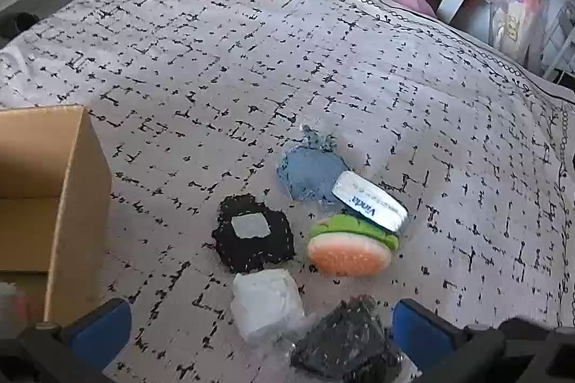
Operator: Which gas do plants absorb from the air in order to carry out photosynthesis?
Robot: Plants absorb carbon dioxide from the air for photosynthesis.
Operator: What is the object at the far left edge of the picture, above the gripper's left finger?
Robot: It is a brown cardboard box.
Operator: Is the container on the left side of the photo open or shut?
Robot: Open
Operator: How wide must the gripper open to fit around the Vinda tissue pack located at column 371, row 202 in centimetres? Digits only.
Robot: 2.2
Operator: Determine the physical width of the white packet located at column 268, row 305. Report lengths in centimetres. Digits only.
Robot: 4.6
Operator: distance from camera to the Vinda tissue pack located at column 371, row 202 in centimetres? Digits only.
Robot: 25.9
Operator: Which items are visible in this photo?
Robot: The photo shows a cardboard box, several small packets and bundles, a rounded orange-and-green item and parts of a gripper, all over a patterned bedspread.
